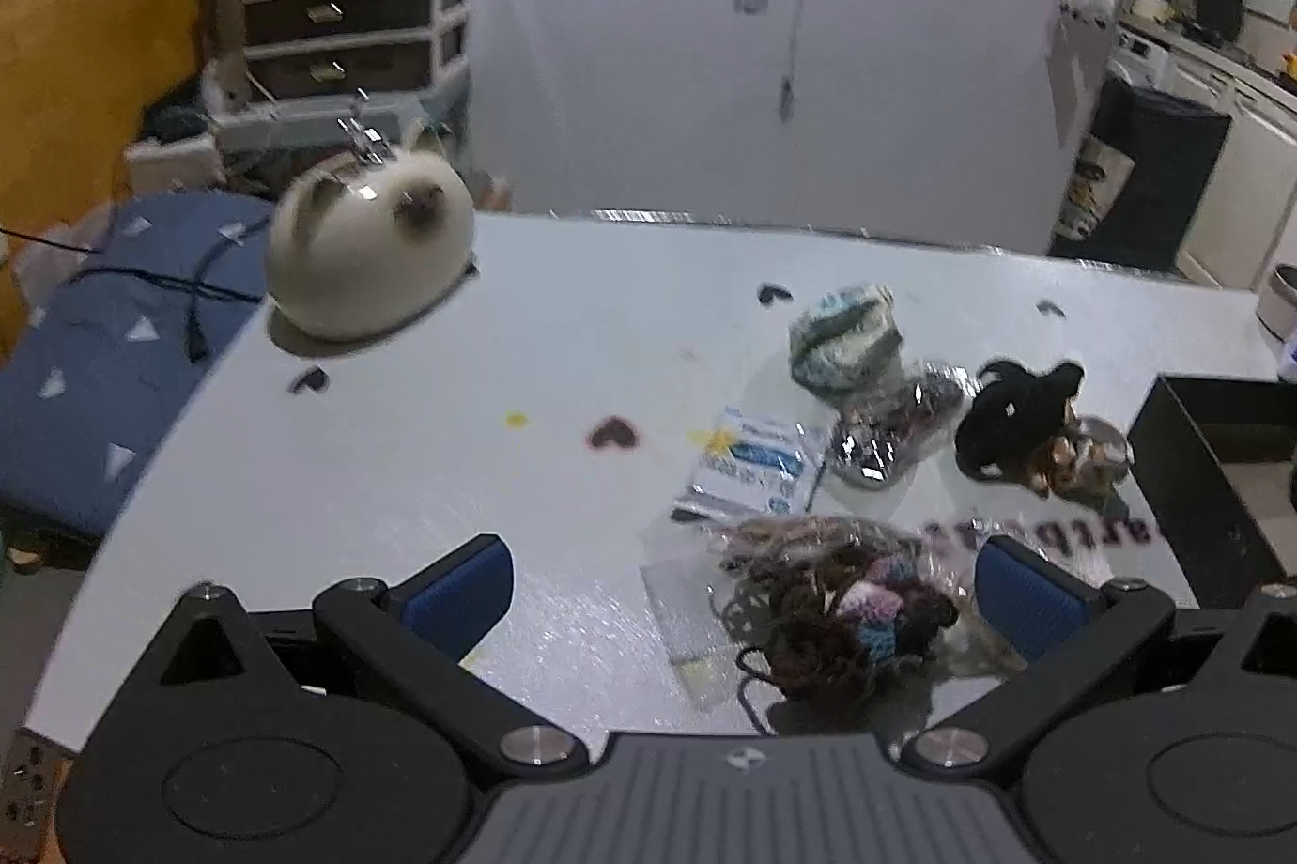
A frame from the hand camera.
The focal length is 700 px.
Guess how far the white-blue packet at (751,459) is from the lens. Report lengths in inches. 15.7
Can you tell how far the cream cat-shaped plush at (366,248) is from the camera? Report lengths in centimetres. 42.2
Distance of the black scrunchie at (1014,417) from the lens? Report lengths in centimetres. 41.5
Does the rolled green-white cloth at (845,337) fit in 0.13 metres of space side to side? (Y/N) Y
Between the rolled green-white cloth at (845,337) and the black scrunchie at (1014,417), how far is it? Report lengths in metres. 0.123
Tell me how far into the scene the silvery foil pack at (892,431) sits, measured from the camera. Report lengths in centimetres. 41.4
